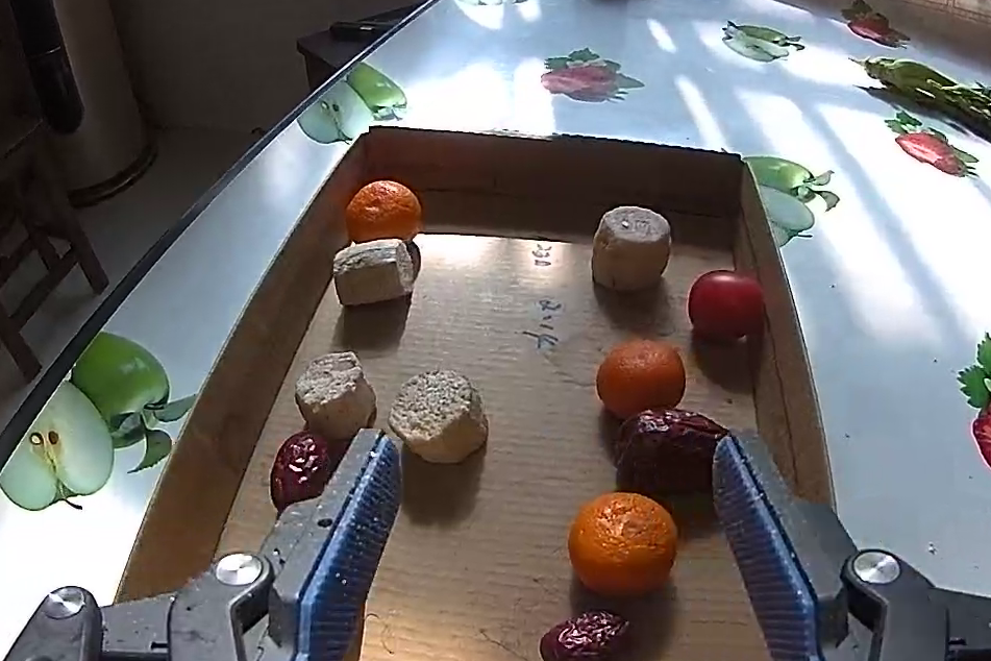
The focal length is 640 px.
<question>For an observer opposite the camera and looking at it, does the pale cut chunk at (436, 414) appear to the right of the red tomato at (725, 300)?
A) no
B) yes</question>
<answer>B) yes</answer>
<question>If the image were rotated a full 360 degrees, which side would the red tomato at (725, 300) be on, left or right?
A) right
B) left</question>
<answer>A) right</answer>
<question>Would a robot be mistaken if it reported that the pale cut chunk appears left of the orange at (621, 545) in the camera image?
A) no
B) yes</question>
<answer>A) no</answer>
